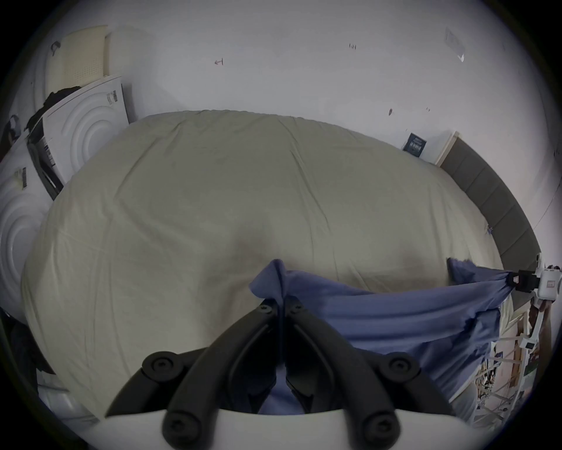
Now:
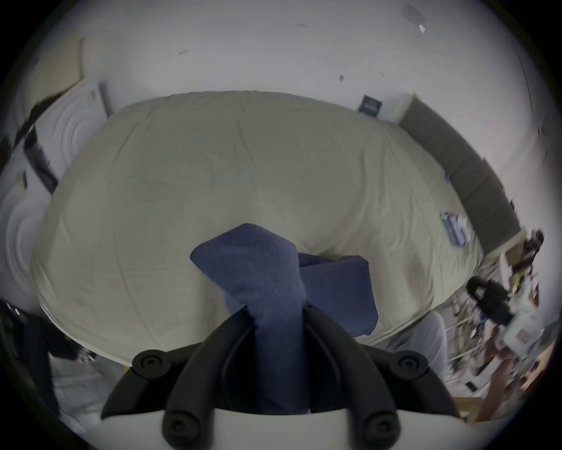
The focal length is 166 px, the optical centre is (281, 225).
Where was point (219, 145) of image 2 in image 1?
[285, 184]
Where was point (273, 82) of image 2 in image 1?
[321, 107]
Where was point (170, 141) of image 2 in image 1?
[207, 162]
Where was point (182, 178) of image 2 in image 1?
[235, 234]
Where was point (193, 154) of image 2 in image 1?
[248, 192]
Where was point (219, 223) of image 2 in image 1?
hidden
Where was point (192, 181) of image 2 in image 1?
[254, 244]
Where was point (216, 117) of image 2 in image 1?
[268, 140]
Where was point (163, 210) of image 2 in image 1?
[207, 293]
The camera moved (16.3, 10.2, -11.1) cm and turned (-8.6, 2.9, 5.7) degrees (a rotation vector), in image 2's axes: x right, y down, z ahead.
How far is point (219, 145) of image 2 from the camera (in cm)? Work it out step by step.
Same point in image 1: (285, 184)
Lens distortion: too large to triangulate
Depth ≈ 43.3 cm
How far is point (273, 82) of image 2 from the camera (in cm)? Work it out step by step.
Same point in image 1: (321, 107)
Lens distortion: too large to triangulate
Depth ≈ 76.5 cm
